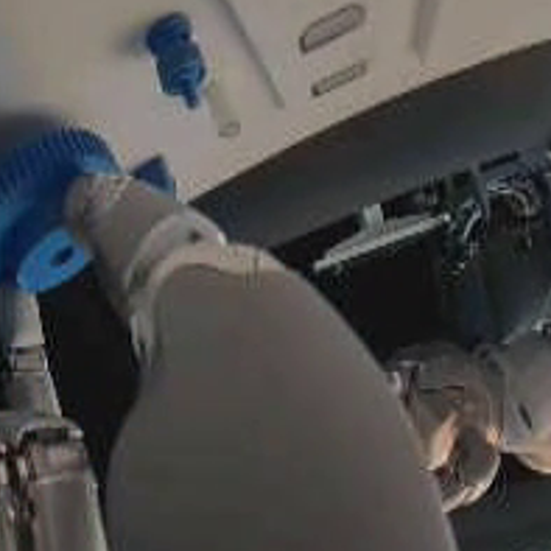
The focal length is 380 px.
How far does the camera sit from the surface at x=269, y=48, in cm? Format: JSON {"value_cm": 12.2}
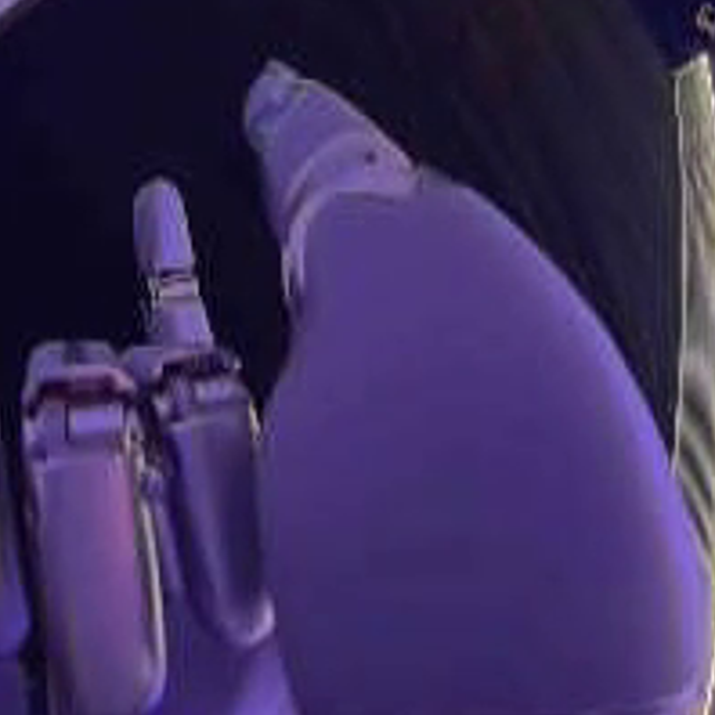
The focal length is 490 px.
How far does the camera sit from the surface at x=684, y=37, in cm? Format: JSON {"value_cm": 192.4}
